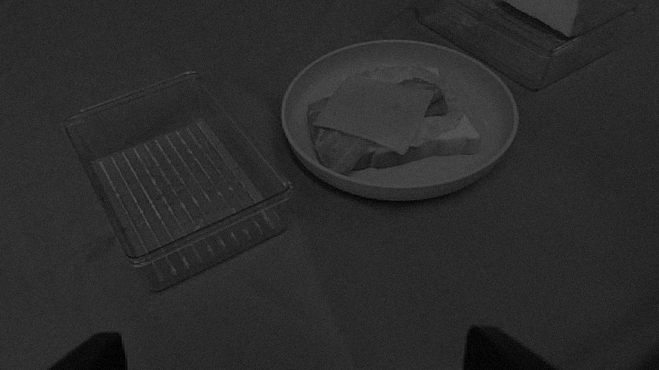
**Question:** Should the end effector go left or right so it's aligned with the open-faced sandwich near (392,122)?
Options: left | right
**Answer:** right

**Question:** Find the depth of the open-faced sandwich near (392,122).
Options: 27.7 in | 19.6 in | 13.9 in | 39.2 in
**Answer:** 19.6 in

